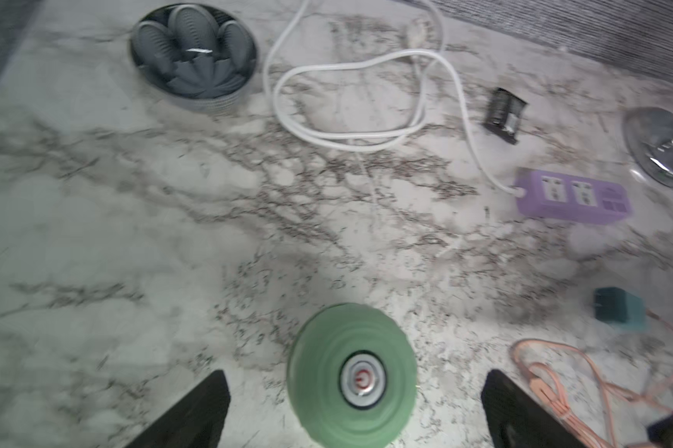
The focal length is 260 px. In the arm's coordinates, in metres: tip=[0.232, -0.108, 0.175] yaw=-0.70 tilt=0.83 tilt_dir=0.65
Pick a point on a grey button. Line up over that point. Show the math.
Grey button: pixel (361, 381)
Where the gripper would land: (330, 366)
Error right in the picture ≈ 0.017 m
Error up in the picture ≈ -0.008 m
Picture right, in the arm's axes = (cos(yaw), sin(yaw)) = (cos(-0.70), sin(-0.70)) = (0.765, -0.644)
Picture up, in the arm's axes = (-sin(yaw), cos(yaw)) = (0.644, 0.765)
Move = error right × picture right + error up × picture up = 0.017 × (0.765, -0.644) + (-0.008) × (0.644, 0.765) = (0.008, -0.017) m
New position = tip + move = (0.232, -0.108) + (0.008, -0.017) = (0.240, -0.125) m
Length of the move = √(0.008² + (-0.017)²) = 0.019 m
Lined up before the move (within 0.02 m)? 0.019 < 0.02, so yes
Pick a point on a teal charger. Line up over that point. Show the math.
Teal charger: pixel (618, 311)
Where the gripper would land: (330, 366)
Error right in the picture ≈ 0.361 m
Error up in the picture ≈ 0.037 m
Picture right, in the arm's axes = (cos(yaw), sin(yaw)) = (cos(-0.70), sin(-0.70)) = (0.765, -0.644)
Picture up, in the arm's axes = (-sin(yaw), cos(yaw)) = (0.644, 0.765)
Move = error right × picture right + error up × picture up = 0.361 × (0.765, -0.644) + 0.037 × (0.644, 0.765) = (0.300, -0.204) m
New position = tip + move = (0.232, -0.108) + (0.300, -0.204) = (0.532, -0.312) m
Length of the move = √(0.300² + (-0.204)²) = 0.363 m
Lined up before the move (within 0.02 m)? 0.363 ≥ 0.02, so no
